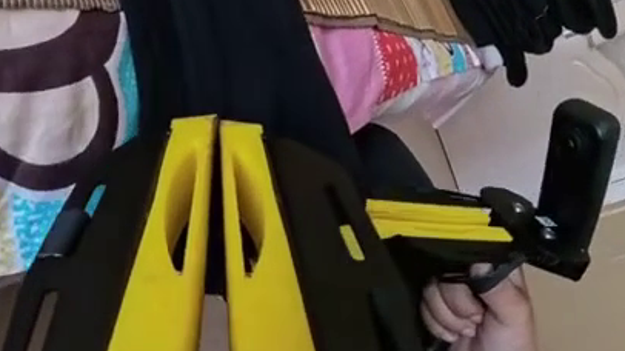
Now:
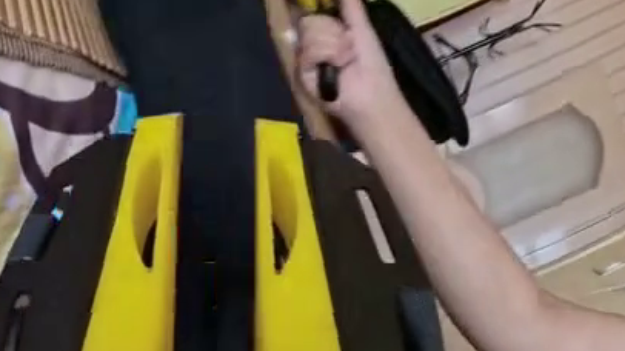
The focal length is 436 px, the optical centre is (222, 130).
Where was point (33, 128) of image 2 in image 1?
out of view
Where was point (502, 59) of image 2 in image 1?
out of view
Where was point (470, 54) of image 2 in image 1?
out of view
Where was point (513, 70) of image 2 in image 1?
out of view
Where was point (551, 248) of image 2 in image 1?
out of view
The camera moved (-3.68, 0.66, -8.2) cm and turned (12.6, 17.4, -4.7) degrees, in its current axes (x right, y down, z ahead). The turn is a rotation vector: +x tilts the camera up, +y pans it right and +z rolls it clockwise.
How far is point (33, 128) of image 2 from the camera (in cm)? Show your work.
Match in image 1: out of view, so can't triangulate
Depth ≈ 18.8 cm
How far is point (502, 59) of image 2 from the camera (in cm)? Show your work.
Match in image 1: out of view, so can't triangulate
Depth ≈ 194.1 cm
